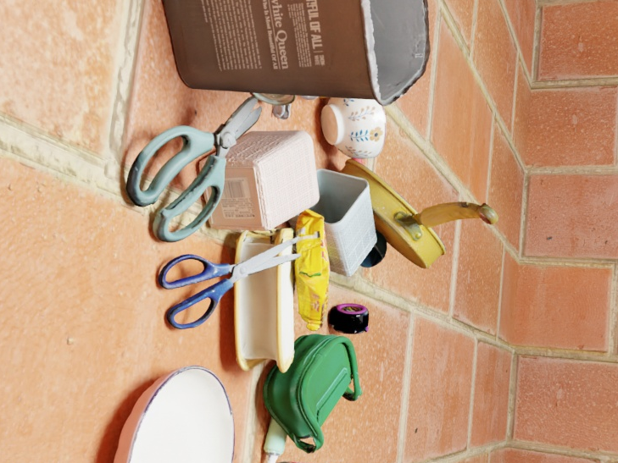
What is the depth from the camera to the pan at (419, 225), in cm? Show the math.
Edge pixels: (341, 171), (496, 222)
Real size across the line of sight ≈ 22.2 cm
Apparent size = sqrt((496 - 341)^2 + (222 - 171)^2) = 163 px
Focal length ≈ 780 px
Depth = focal length * real size / apparent size = 780 * 22.2 / 163 = 106.2 cm
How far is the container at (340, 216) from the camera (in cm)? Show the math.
Edge pixels: (331, 170), (349, 276)
Real size across the line of sight ≈ 14.4 cm
Apparent size = sqrt((349 - 331)^2 + (276 - 170)^2) = 108 px
Depth = focal length * real size / apparent size = 780 * 14.4 / 108 = 104.0 cm
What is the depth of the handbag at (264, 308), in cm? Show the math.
Edge pixels: (283, 228), (282, 370)
Real size across the line of sight ≈ 17.2 cm
Apparent size = sqrt((283 - 282)^2 + (370 - 228)^2) = 142 px
Depth = focal length * real size / apparent size = 780 * 17.2 / 142 = 94.5 cm
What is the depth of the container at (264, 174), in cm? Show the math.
Edge pixels: (220, 198), (319, 198)
Real size across the line of sight ≈ 10.8 cm
Apparent size = 319 - 220 = 99 px
Depth = focal length * real size / apparent size = 780 * 10.8 / 99 = 85.1 cm
